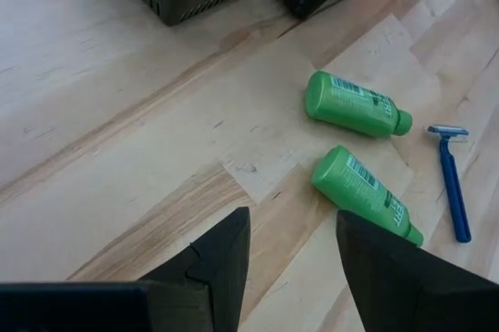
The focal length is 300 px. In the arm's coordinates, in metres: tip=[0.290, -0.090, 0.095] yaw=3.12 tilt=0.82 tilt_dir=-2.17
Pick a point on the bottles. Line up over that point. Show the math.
Bottles: at (366, 188)
Spot straight below the gripper: (209, 238)
Error right in the image: about 0.100 m
Error up in the image: about 0.036 m
Image right, in the arm's axes = (cos(yaw), sin(yaw)) = (cos(3.12), sin(3.12)) = (-1.000, 0.022)
Image up, in the arm's axes = (-sin(yaw), cos(yaw)) = (-0.022, -1.000)
Move = error right * image right + error up * image up = 0.100 * (-1.000, 0.022) + 0.036 * (-0.022, -1.000) = (-0.101, -0.034) m
New position = tip + move = (0.290, -0.090) + (-0.101, -0.034) = (0.189, -0.124) m
Distance to move = sqrt((-0.101)^2 + (-0.034)^2) = 0.107 m
Lined up before moving (within 0.02 m)? 0.107 >= 0.02, so no
